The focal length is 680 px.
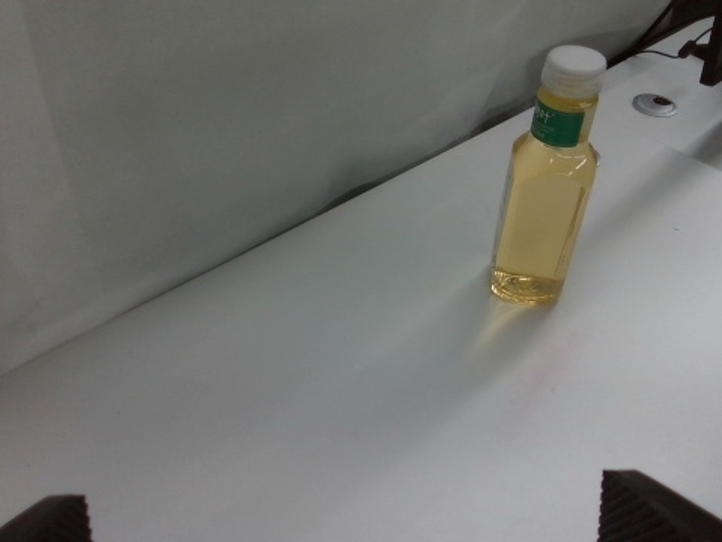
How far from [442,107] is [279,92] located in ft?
0.715

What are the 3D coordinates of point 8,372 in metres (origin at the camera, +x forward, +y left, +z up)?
(0.482, 0.245, -0.071)

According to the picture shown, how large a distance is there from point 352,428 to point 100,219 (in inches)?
8.64

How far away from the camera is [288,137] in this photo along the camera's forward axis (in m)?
0.554

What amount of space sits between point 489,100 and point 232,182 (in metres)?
0.327

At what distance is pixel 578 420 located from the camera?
0.437m

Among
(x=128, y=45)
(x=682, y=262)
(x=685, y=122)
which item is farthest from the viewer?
(x=685, y=122)

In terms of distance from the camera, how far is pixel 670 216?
56.1 cm

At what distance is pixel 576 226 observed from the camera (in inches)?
19.01

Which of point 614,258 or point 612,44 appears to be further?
point 612,44

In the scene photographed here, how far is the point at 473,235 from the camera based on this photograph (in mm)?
550

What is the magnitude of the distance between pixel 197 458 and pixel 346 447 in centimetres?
9.4

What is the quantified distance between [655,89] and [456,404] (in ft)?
1.678

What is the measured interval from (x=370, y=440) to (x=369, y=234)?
0.597 feet

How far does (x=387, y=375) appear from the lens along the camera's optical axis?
465 mm

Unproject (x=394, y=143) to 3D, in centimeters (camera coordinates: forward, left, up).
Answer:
(65.6, -3.3, 12.3)

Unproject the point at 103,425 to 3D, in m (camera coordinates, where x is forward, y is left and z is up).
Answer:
(0.453, 0.169, -0.101)

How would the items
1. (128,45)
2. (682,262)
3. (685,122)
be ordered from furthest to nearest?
(685,122)
(682,262)
(128,45)

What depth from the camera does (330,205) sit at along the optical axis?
63.8 centimetres

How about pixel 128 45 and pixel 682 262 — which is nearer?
pixel 128 45

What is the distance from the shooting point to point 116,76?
1.359 feet

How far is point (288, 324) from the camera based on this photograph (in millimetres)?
499

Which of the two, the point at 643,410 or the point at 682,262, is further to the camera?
the point at 682,262
